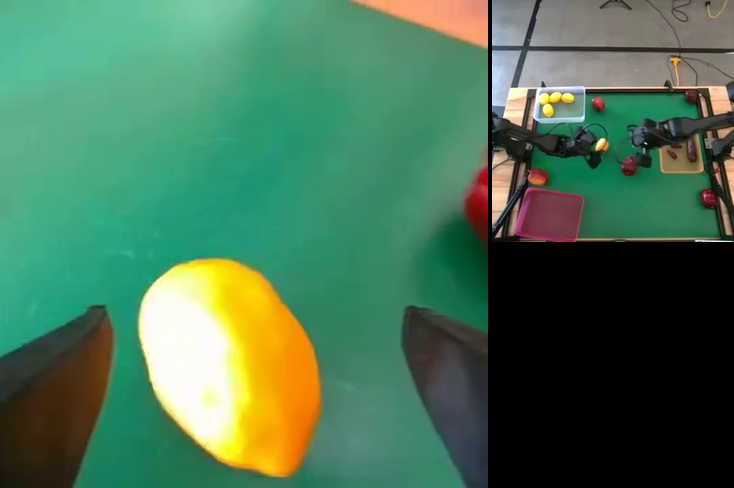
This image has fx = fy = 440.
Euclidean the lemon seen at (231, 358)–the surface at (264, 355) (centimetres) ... 1.0
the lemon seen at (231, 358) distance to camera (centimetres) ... 12.3
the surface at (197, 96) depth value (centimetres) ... 26.8
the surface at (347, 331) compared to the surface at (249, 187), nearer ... surface at (347, 331)
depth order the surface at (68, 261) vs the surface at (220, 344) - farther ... surface at (68, 261)
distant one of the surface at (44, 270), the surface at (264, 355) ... surface at (44, 270)
